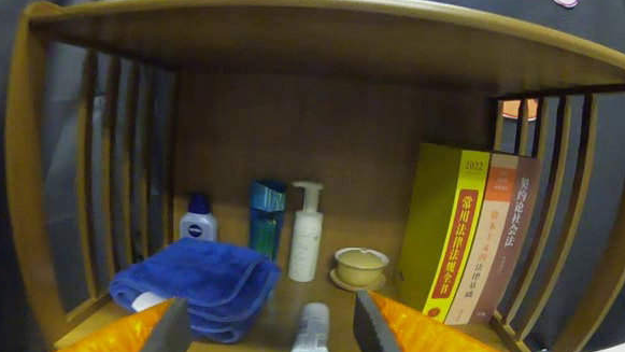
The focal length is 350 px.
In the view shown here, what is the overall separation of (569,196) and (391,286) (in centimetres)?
76.1

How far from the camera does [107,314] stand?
0.389m

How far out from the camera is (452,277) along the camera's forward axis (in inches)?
16.81

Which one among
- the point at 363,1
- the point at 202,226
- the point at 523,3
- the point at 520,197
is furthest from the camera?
the point at 523,3

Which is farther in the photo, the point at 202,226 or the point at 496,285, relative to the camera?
the point at 202,226

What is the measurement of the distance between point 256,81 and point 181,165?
0.219 m

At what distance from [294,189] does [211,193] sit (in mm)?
149

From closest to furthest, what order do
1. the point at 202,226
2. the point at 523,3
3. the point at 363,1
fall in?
the point at 363,1, the point at 202,226, the point at 523,3

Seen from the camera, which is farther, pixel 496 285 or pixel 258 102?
pixel 258 102

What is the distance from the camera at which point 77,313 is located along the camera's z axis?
0.346m

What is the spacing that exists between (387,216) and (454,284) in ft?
0.652

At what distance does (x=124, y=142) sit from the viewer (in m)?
0.464

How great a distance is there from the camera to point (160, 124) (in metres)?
0.551

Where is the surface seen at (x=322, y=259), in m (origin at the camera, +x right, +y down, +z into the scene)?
(0.020, 0.175, 0.616)

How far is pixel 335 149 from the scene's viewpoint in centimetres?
57.5

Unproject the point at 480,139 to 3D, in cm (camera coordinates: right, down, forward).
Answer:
(29.7, -6.9, 55.5)

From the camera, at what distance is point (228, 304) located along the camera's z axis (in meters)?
0.397

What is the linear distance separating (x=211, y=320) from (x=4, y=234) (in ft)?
2.331

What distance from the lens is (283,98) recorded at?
56.2 centimetres

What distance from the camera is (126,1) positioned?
0.206 meters

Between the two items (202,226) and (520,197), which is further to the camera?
(202,226)

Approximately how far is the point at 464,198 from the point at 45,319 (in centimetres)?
53.4

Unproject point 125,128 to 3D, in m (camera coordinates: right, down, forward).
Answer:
(-0.277, -0.079, 0.458)
